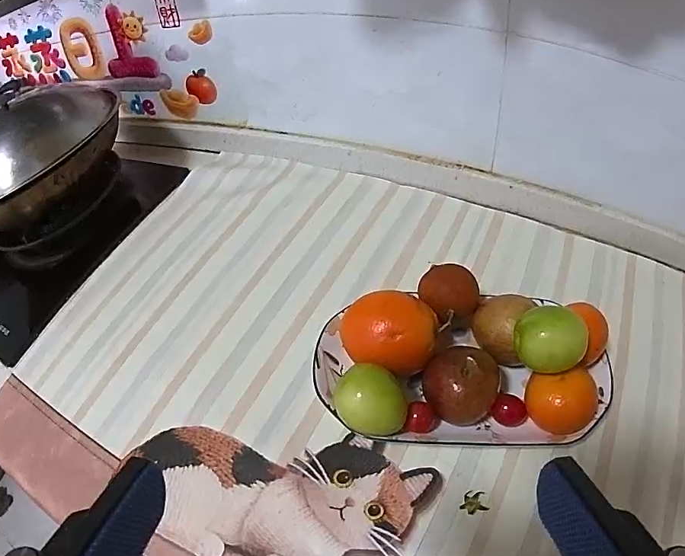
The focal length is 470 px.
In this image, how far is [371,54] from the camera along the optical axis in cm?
51.4

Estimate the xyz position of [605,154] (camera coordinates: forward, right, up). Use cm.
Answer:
(46.1, 29.8, 14.8)

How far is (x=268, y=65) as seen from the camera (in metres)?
0.58

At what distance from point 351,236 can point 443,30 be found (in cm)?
26.7

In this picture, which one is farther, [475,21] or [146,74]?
[146,74]

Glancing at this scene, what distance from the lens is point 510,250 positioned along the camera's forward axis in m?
0.53

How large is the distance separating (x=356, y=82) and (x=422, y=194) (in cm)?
17.1

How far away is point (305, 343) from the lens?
45.9 centimetres

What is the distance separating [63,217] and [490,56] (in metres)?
0.57

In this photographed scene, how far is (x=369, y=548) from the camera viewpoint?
1.046ft

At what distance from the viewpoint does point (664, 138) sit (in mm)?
405

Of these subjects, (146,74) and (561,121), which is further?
(146,74)

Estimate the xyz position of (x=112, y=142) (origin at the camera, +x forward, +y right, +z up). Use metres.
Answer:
(0.589, -0.325, 0.200)

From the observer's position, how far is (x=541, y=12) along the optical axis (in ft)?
1.26

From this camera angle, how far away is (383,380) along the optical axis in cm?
35.0

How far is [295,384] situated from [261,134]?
40.8 cm

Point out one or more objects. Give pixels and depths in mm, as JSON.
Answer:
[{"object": "wok", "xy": [33, 159], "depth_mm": 483}, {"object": "dark red apple", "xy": [462, 384], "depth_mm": 347}, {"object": "green stem", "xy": [473, 503], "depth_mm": 332}, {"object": "oval white plate", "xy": [605, 397], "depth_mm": 359}]
